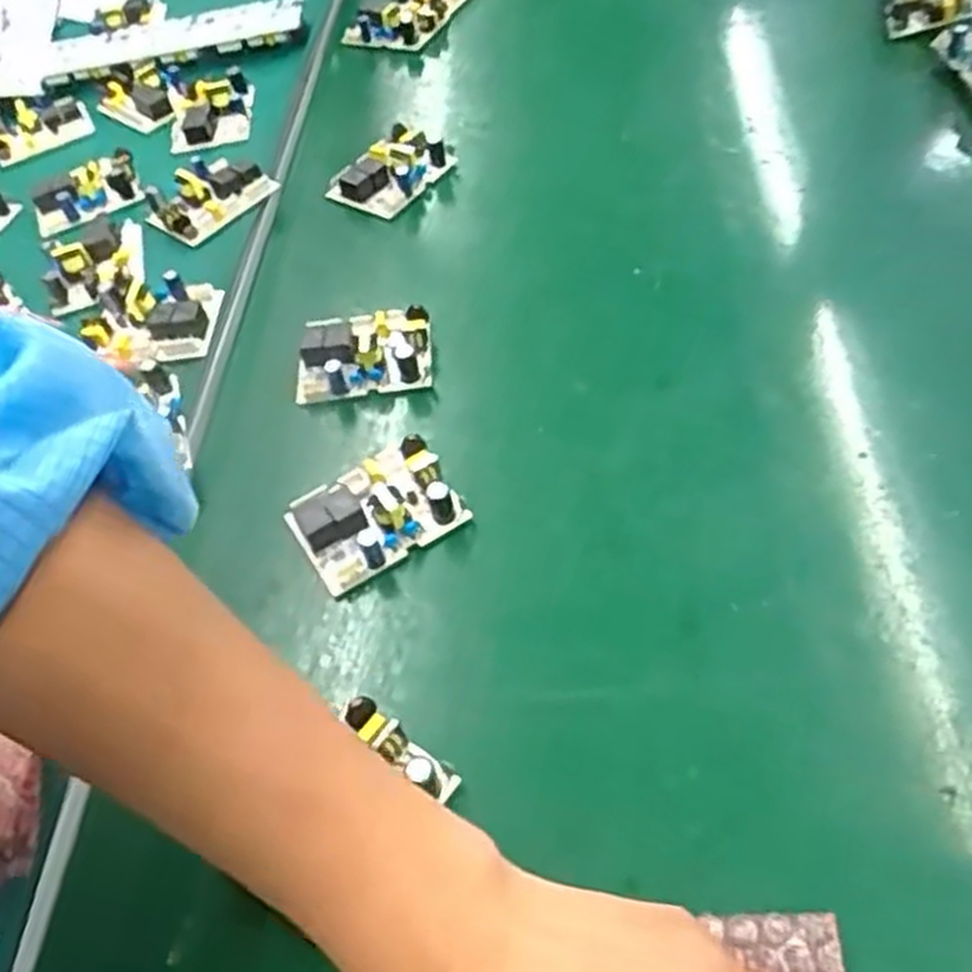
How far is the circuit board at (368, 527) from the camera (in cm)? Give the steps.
Opposite edges: (296, 541), (438, 456)
Actual span: about 8.4 cm
Span in pixels = sqrt((438 - 296)^2 + (541 - 456)^2) = 165 px
Focal length: about 910 px
Depth = focal length * actual span / span in pixels = 910 * 8.4 / 165 = 46.3 cm
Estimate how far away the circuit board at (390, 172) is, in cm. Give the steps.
Opposite edges: (356, 210), (441, 138)
Actual span: about 8.1 cm
Span in pixels = sqrt((441 - 356)^2 + (210 - 138)^2) = 111 px
Depth = focal length * actual span / span in pixels = 910 * 8.1 / 111 = 66.4 cm
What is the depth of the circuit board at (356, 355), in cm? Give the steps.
Opposite edges: (297, 365), (433, 346)
Actual span: about 8.2 cm
Span in pixels = sqrt((433 - 297)^2 + (365 - 346)^2) = 137 px
Depth = focal length * actual span / span in pixels = 910 * 8.2 / 137 = 54.5 cm
